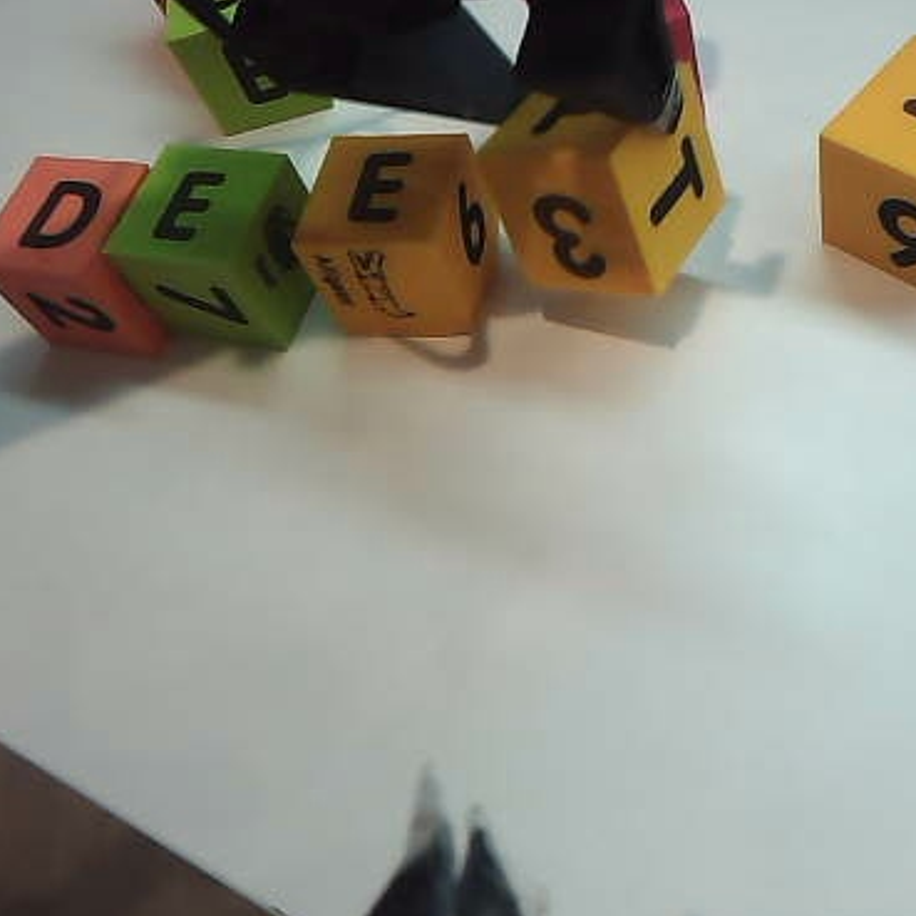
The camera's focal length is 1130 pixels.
- What's the along-axis gap between the gripper tips and the green block seen at (202, 244)?
A: 536 millimetres
B: 283 millimetres
C: 1015 millimetres
D: 150 millimetres
- B
- Lateral offset, tool tip to the green block seen at (202, 244)?
A: 116 millimetres to the right
B: 116 millimetres to the left
- B
